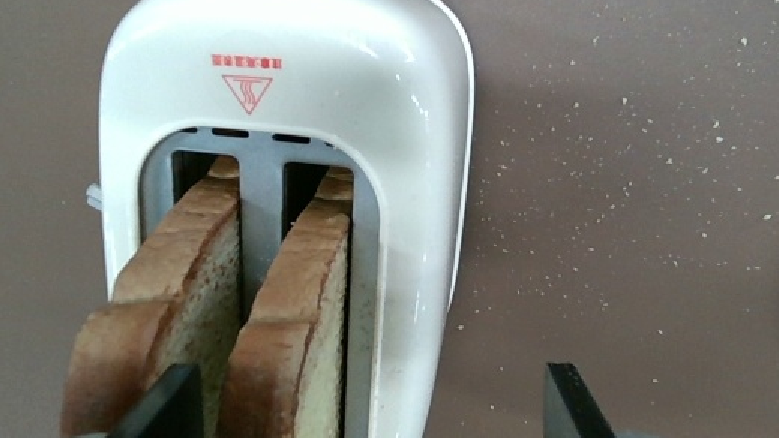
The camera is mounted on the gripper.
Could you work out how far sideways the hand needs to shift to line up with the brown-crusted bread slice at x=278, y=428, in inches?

In the left-right direction, the brown-crusted bread slice at x=278, y=428 is displaced from the claw by 0.9 in to the left.

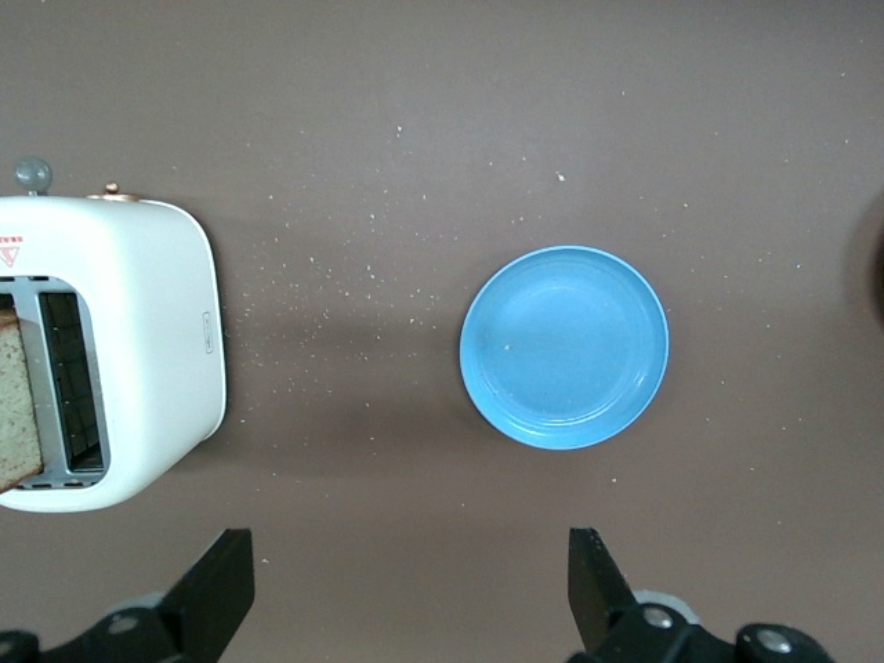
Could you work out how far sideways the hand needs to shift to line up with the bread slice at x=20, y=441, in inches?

In the left-right direction, the bread slice at x=20, y=441 is displaced from the claw by 10.8 in to the left.

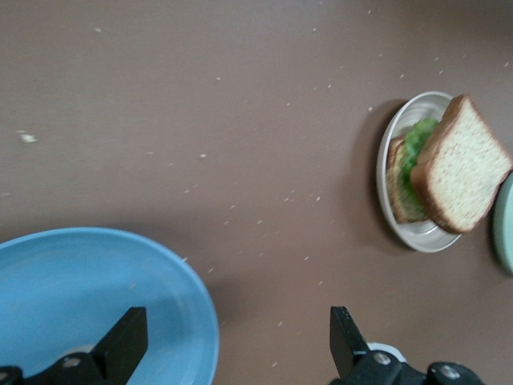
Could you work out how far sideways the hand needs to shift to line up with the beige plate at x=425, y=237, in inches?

In the left-right direction, the beige plate at x=425, y=237 is displaced from the claw by 8.8 in to the right.

